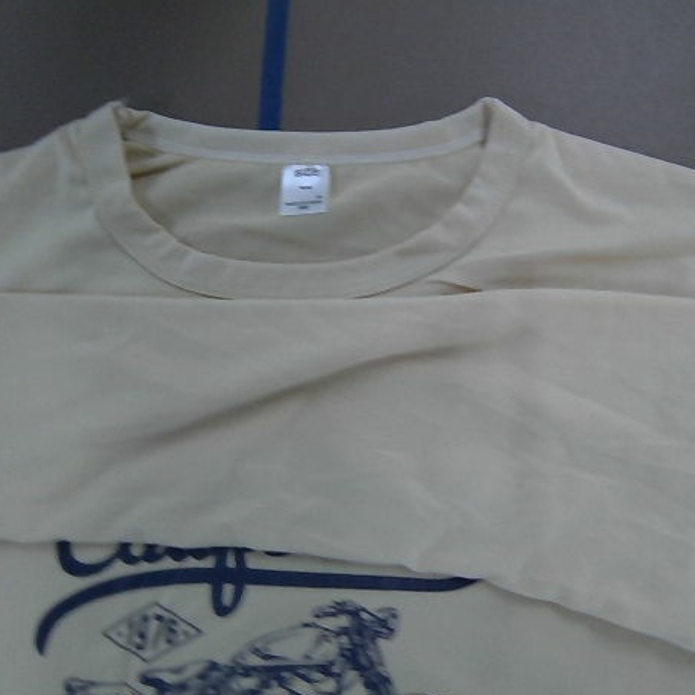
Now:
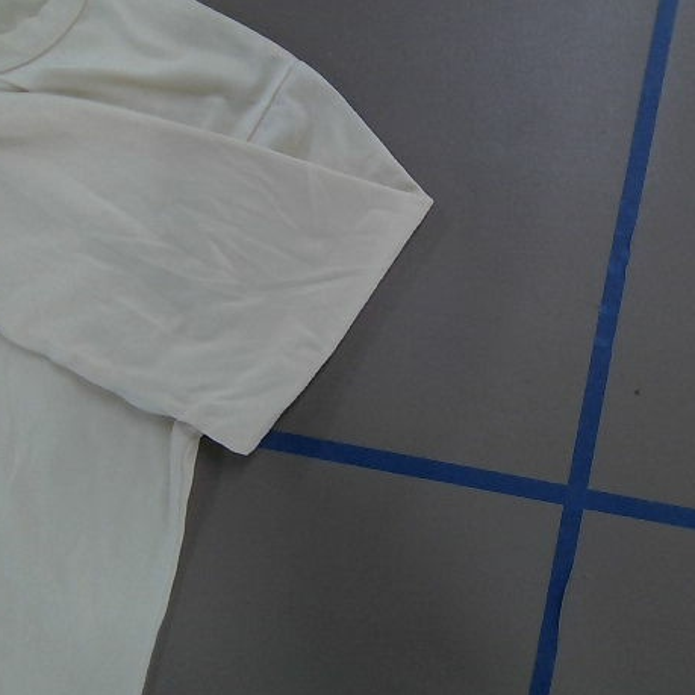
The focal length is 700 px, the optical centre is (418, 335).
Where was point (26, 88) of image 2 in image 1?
[468, 286]
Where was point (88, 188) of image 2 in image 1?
[567, 390]
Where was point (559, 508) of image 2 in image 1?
out of view
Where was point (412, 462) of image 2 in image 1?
out of view
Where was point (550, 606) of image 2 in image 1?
out of view
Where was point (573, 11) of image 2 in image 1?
out of view
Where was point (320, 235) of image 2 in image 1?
out of view
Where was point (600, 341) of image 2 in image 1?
out of view
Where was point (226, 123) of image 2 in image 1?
out of view
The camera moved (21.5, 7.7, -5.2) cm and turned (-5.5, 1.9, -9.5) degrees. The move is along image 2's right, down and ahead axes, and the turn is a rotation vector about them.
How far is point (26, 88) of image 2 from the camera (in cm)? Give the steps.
Match in image 1: (468, 286)
Lens distortion: small
Without the rotation = (468, 286) rotated by (5.5, -1.9, 9.5) degrees = (458, 225)
Disparity in x = 458 − 26 = 432 px
Pixels from centre = 458 − 418 = 40 px
Depth = (focal length × move right − pixels from centre × move ahead) / disparity = (700 × 21.5 − 40 × (-5.2)) / 432 = (15050 − (-208)) / 432 = 15258 / 432 = 35.3 cm
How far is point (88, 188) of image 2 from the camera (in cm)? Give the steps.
Match in image 1: (567, 390)
Lens distortion: small
Without the rotation = (567, 390) rotated by (5.5, -1.9, 9.5) degrees = (537, 345)
Disparity in x = 537 − 88 = 449 px
Pixels from centre = 537 − 418 = 119 px
Depth = (focal length × move right − pixels from centre × move ahead) / disparity = (700 × 21.5 − 119 × (-5.2)) / 449 = (15050 − (-618.8)) / 449 = 15668.8 / 449 = 34.9 cm
